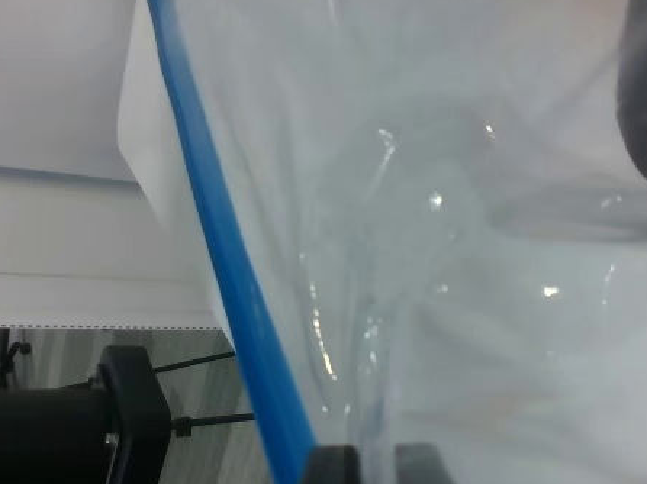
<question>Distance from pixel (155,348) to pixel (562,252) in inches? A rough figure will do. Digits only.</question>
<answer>82</answer>
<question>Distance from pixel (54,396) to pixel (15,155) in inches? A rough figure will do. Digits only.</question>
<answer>16</answer>
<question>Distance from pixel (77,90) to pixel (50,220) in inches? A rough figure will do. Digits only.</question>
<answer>27</answer>
